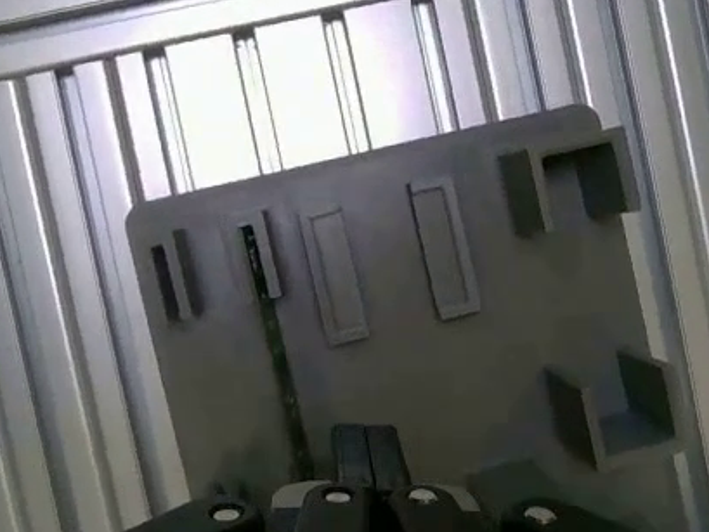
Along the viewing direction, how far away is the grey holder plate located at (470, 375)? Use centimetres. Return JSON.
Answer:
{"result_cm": 29.7}
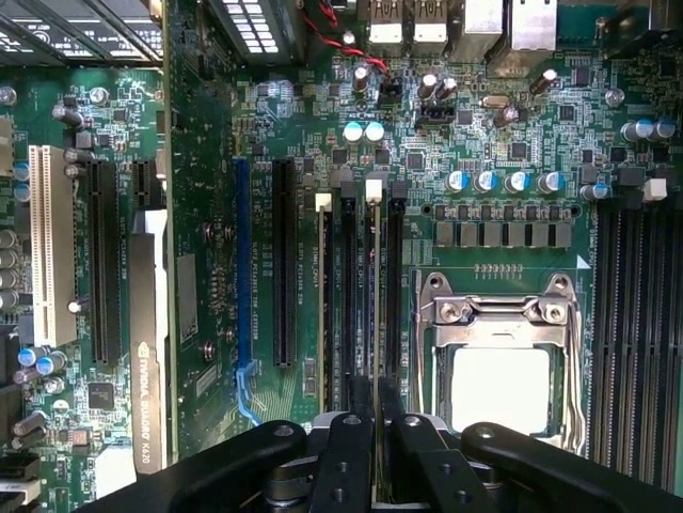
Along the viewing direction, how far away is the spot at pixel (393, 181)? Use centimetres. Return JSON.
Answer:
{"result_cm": 17.0}
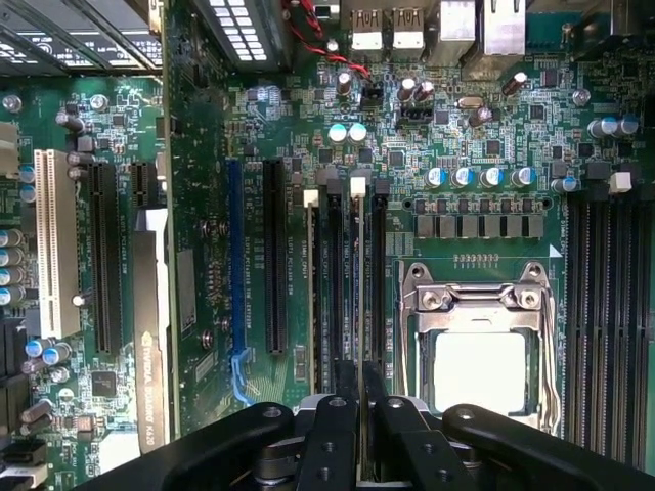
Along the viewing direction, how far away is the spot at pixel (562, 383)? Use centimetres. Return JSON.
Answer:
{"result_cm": 19.4}
